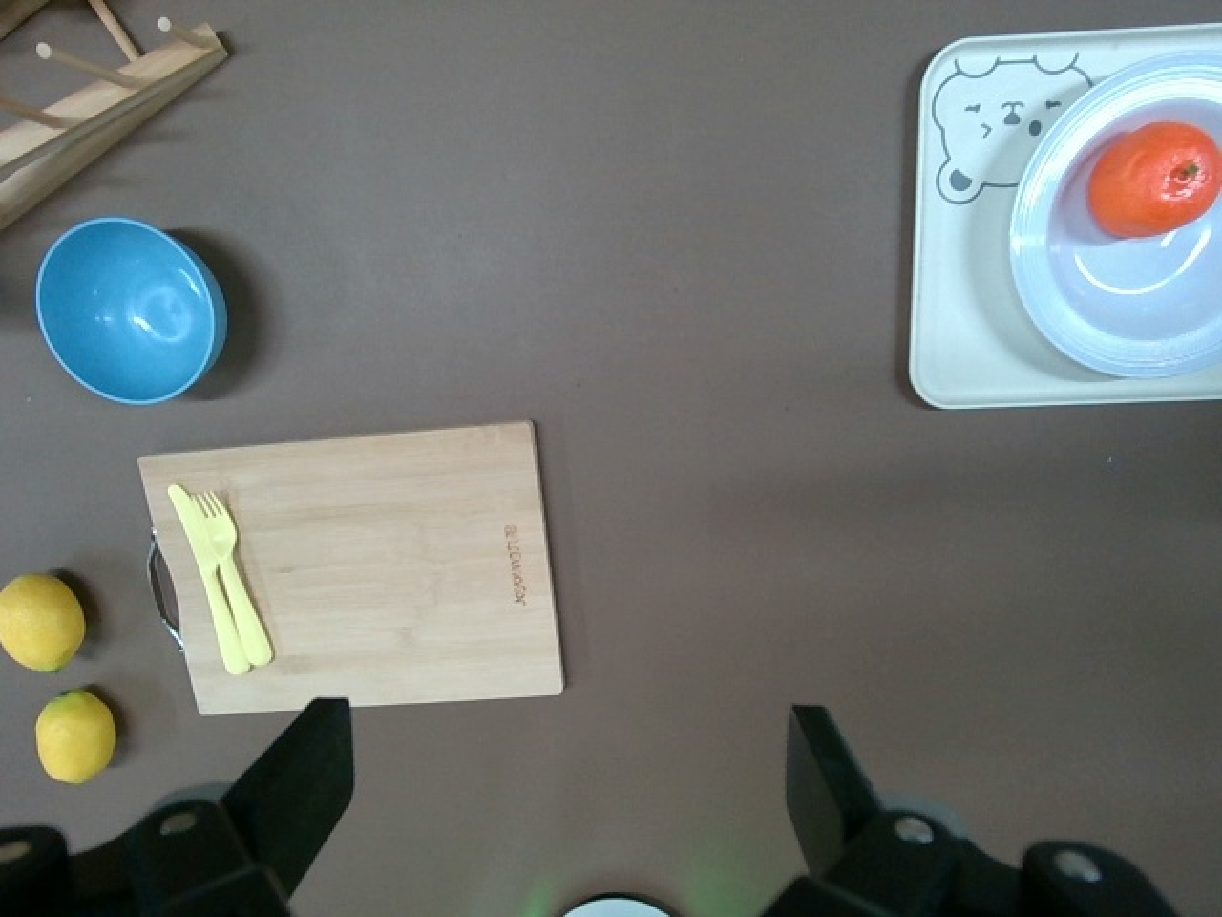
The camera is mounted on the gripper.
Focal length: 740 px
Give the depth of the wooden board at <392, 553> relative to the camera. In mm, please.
The wooden board at <392, 553> is at a depth of 617 mm.

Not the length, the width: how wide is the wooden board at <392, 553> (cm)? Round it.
The wooden board at <392, 553> has a width of 32 cm.

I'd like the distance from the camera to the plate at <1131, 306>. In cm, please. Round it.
The plate at <1131, 306> lies at roughly 56 cm from the camera.

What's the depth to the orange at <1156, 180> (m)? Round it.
From the lens, the orange at <1156, 180> is about 0.50 m away.

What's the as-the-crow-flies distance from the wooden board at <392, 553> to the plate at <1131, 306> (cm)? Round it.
The distance from the wooden board at <392, 553> to the plate at <1131, 306> is 62 cm.

